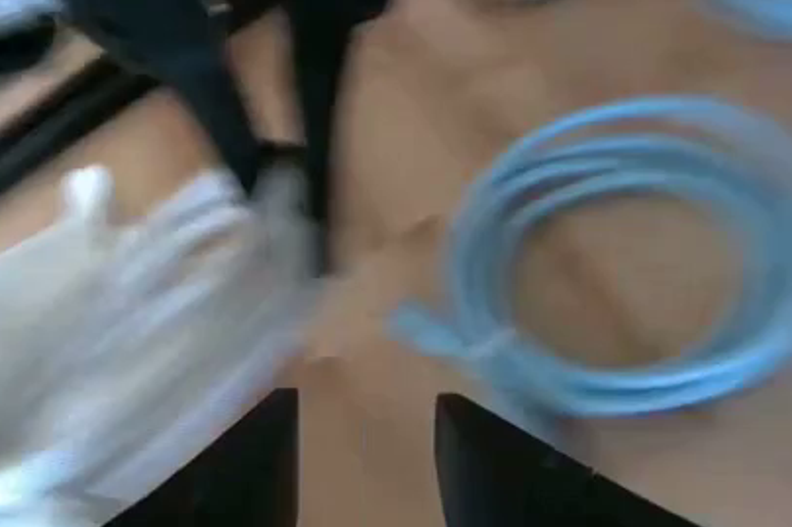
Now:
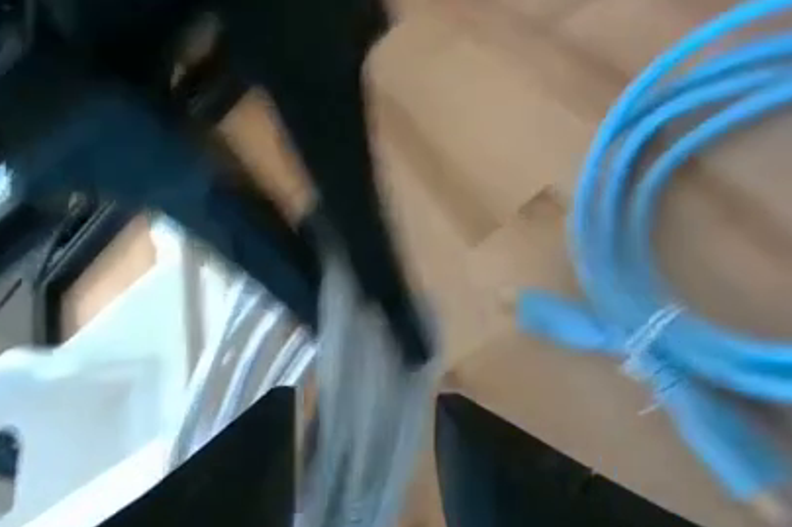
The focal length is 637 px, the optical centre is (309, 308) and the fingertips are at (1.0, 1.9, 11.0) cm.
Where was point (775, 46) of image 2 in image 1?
[623, 142]
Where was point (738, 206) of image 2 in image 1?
[574, 259]
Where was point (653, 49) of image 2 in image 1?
[535, 122]
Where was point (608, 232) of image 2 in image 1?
[474, 261]
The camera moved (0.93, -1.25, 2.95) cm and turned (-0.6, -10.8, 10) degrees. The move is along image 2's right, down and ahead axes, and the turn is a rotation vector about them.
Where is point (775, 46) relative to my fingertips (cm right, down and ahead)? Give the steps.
Same point in image 1: (623, 142)
Lens distortion: small, but the parallax is too slight for a reliable depth
Estimated depth ≈ 22.5 cm
Right of the camera ≈ 16.7 cm
Down from the camera ≈ -9.4 cm
From the fingertips = (right, down, depth) - fingertips = (16.7, -9.4, 22.5) - (1.0, 1.9, 11.0) = (15.7, -11.3, 11.5) cm
Between the fingers? no
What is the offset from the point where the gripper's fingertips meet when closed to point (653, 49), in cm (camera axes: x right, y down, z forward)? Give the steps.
Same point in image 1: (535, 122)
Lens distortion: small, but the parallax is too slight for a reliable depth
Estimated depth ≈ 27.3 cm
Right of the camera ≈ 15.0 cm
Down from the camera ≈ -11.2 cm
From the fingertips = (right, down, depth) - fingertips = (15.0, -11.2, 27.3) - (1.0, 1.9, 11.0) = (14.0, -13.1, 16.3) cm
Between the fingers? no
